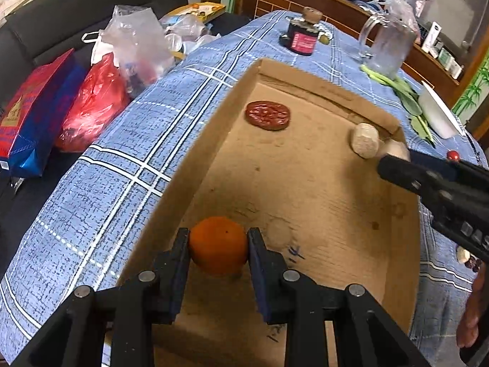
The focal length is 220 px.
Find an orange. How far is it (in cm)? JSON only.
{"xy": [217, 241], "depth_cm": 10.1}
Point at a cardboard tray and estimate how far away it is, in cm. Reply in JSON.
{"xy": [320, 204], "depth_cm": 17.4}
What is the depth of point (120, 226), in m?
0.143
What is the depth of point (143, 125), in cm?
19.1
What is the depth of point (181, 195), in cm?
15.1
